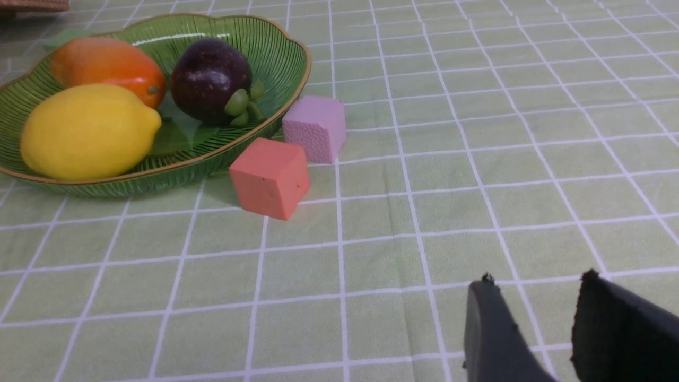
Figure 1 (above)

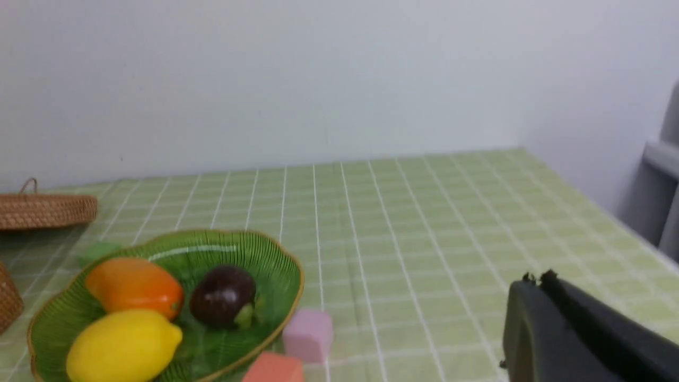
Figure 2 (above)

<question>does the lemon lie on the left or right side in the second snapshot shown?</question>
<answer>left</answer>
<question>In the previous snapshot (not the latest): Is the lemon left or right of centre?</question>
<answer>left</answer>
